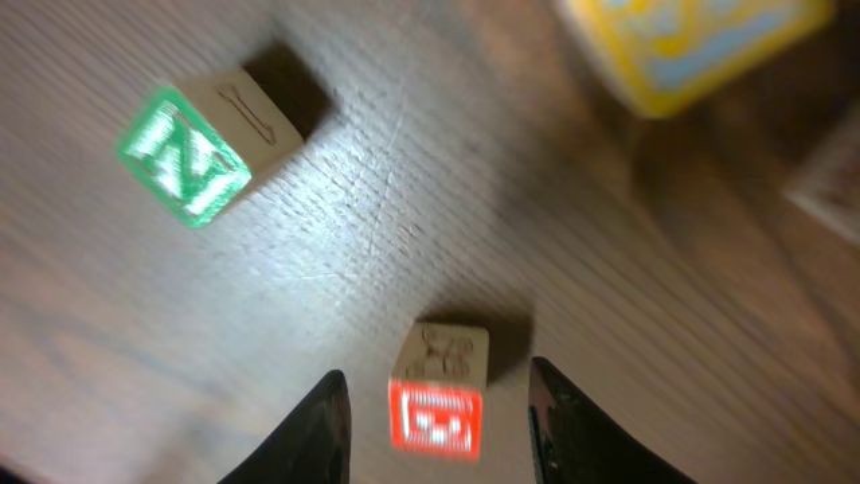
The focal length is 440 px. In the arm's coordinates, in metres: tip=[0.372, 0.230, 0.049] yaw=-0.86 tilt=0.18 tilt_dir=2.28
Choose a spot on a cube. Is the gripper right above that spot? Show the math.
Cube: pixel (210, 139)
Where the gripper would land: (457, 273)
Offset right in the image ~ -0.059 m
Offset up in the image ~ 0.049 m
Image right, in the arm's axes = (cos(yaw), sin(yaw)) = (cos(-0.86), sin(-0.86)) = (0.652, -0.758)
Image up, in the arm's axes = (-sin(yaw), cos(yaw)) = (0.758, 0.652)
Move = offset right * image right + offset up * image up = -0.059 * (0.652, -0.758) + 0.049 * (0.758, 0.652) = (-0.001, 0.077) m
Target = tip + move = (0.372, 0.230) + (-0.001, 0.077) = (0.371, 0.307) m
Distance to move = sqrt((-0.001)**2 + 0.077**2) = 0.077 m
Lined up (within 0.02 m)? 0.077 >= 0.02, so no
